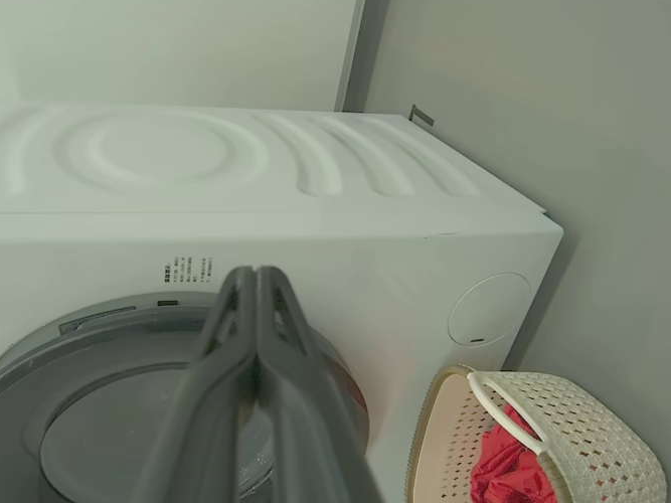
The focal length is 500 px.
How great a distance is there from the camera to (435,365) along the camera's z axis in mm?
565

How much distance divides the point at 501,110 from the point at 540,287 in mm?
243

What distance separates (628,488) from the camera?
424 mm

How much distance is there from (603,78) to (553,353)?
11.46 inches

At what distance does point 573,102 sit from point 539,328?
0.826ft

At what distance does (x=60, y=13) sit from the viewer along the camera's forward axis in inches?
31.27

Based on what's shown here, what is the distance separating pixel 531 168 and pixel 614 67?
0.452 ft

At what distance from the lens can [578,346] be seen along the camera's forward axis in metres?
0.56

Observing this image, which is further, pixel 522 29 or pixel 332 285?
pixel 522 29

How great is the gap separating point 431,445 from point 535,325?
18.5 centimetres

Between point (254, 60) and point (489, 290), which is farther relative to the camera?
point (254, 60)

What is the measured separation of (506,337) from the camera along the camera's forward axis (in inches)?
22.65

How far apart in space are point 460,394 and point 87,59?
2.699 feet

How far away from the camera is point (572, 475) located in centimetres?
40.3

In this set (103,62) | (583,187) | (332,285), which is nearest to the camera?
(332,285)

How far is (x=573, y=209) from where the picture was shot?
581 mm

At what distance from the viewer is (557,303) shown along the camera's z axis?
0.59 m

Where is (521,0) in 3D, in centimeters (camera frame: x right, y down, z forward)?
(22.2, -30.5, 65.7)

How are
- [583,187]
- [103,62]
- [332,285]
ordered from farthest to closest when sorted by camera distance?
[103,62] → [583,187] → [332,285]

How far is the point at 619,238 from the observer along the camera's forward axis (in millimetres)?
526

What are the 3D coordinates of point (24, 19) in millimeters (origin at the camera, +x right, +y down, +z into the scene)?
(-536, -409, 778)

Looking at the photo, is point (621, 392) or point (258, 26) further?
point (258, 26)

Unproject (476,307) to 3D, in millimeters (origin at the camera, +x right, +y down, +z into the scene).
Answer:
(141, 58, 539)
